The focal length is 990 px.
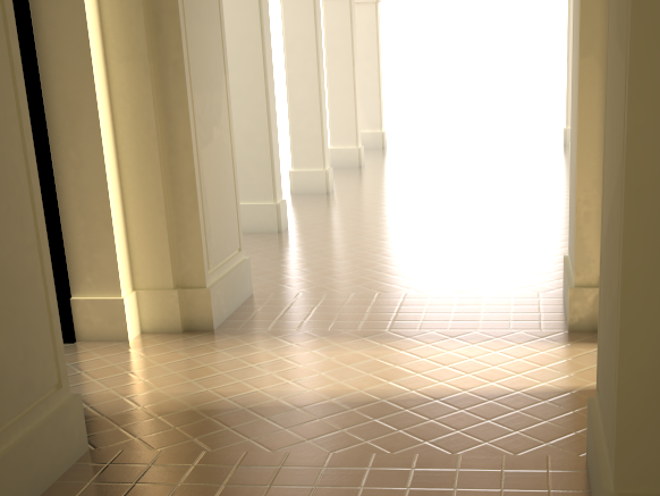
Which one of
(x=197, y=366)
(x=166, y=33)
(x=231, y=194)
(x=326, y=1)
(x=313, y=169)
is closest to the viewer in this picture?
(x=197, y=366)

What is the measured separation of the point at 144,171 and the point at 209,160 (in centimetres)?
73

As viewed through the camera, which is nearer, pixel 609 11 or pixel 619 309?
pixel 619 309

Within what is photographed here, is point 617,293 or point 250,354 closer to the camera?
point 617,293

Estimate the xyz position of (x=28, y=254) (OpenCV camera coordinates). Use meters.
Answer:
(-1.90, 0.06, 6.56)

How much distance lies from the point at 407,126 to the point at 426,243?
19.1m

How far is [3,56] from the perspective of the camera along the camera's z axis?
6.39 meters

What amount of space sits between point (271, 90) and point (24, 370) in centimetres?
915

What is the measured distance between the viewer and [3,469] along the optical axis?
6017 millimetres

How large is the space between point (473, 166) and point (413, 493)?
1640 cm

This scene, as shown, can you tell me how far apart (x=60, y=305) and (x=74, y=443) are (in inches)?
120

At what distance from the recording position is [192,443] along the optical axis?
7.14 metres

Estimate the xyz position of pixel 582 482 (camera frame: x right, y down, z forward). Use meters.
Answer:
(1.59, 1.48, 6.07)

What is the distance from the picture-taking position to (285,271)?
41.0ft

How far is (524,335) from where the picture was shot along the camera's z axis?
9.29 m

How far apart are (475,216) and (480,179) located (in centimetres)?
416

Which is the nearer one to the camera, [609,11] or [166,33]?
[609,11]

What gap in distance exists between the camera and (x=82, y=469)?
268 inches

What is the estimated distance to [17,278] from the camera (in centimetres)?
640

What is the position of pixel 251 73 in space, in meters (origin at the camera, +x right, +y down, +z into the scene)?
(-1.10, -2.46, 14.80)

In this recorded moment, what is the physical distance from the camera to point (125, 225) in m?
9.91

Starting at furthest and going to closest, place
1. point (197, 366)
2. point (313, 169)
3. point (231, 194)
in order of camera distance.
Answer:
point (313, 169) > point (231, 194) > point (197, 366)

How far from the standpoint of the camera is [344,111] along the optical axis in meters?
22.4
